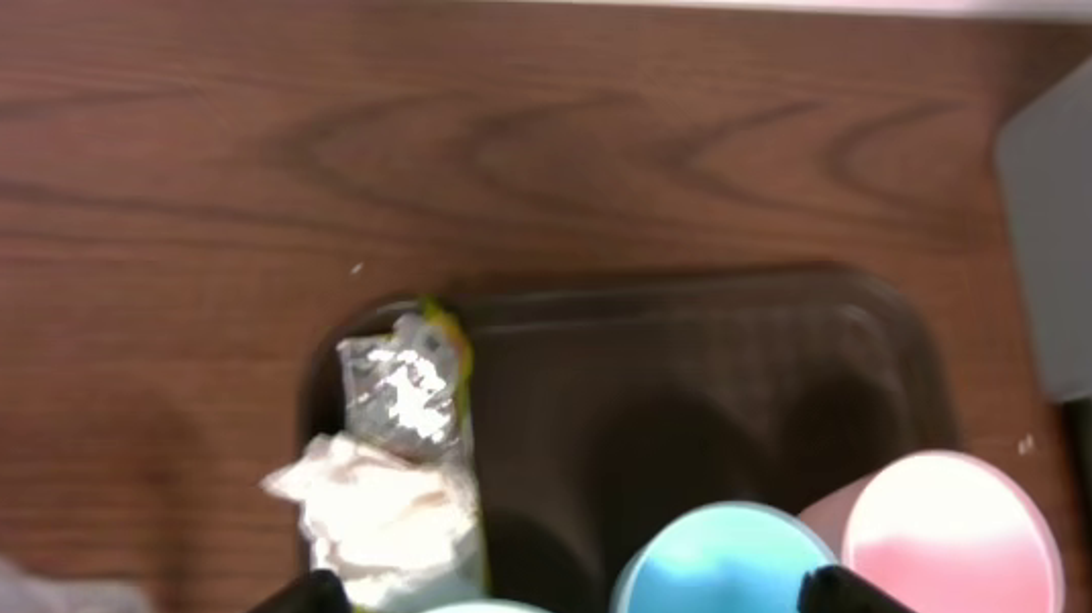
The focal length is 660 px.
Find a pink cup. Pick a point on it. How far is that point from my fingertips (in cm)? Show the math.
Where the fingertips would meet: at (570, 601), depth ≈ 9.5 cm
Pink cup: at (932, 526), depth ≈ 25.2 cm
Forward = object depth − fingertip depth = 25.2 − 9.5 = 15.7 cm
Right of the fingertips ≈ 13.7 cm
Down from the fingertips ≈ 2.7 cm
Distance = √(forward² + right² + down²) = √(15.7² + 13.7² + 2.7²) = 21.0 cm
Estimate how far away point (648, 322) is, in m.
0.324
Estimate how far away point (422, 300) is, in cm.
31.9
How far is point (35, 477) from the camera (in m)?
0.278
